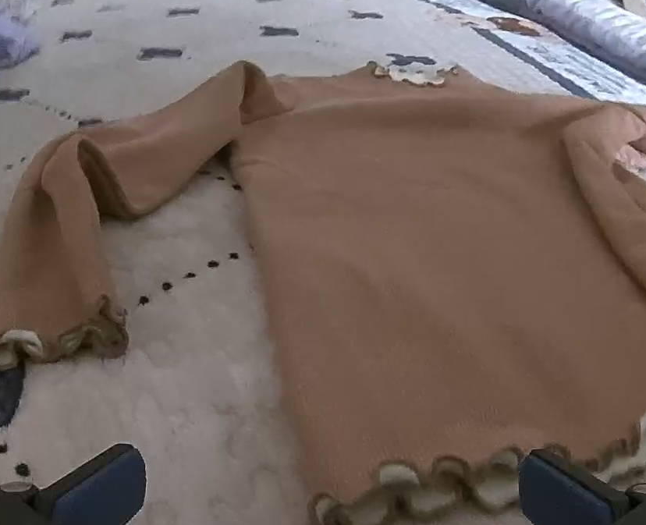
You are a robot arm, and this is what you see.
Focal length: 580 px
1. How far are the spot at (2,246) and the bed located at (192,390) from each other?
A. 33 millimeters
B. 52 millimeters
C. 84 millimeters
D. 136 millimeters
D
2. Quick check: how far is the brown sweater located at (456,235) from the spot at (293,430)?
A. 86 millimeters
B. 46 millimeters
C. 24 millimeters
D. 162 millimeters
D
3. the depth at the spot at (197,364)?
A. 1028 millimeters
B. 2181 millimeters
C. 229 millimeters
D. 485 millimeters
C
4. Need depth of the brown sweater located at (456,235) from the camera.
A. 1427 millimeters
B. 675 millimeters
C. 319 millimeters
C
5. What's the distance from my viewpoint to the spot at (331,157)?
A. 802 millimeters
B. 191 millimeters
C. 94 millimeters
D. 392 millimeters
D
